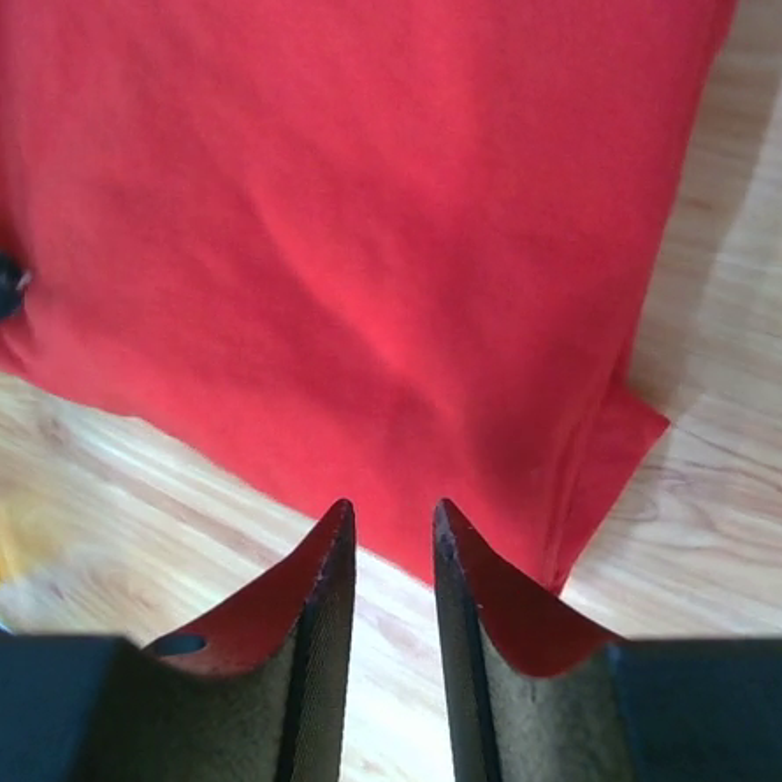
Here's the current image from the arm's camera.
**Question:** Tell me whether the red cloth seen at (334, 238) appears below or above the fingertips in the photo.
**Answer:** above

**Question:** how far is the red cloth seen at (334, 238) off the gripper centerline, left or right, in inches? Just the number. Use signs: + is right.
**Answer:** -0.6

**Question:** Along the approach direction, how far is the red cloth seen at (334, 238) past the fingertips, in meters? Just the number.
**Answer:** 0.070

